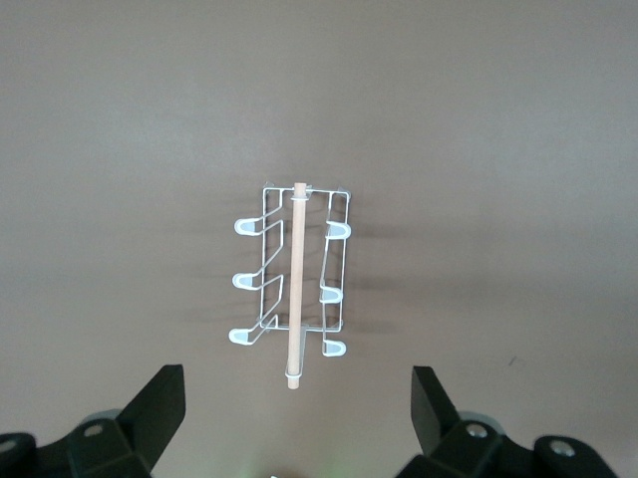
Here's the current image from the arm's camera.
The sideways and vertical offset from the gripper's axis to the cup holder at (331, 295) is 21 millimeters to the right and 29 millimeters down.
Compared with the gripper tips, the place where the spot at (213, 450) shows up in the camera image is lower.
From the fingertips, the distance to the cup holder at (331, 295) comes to 310 millimeters.
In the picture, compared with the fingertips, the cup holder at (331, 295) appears higher.
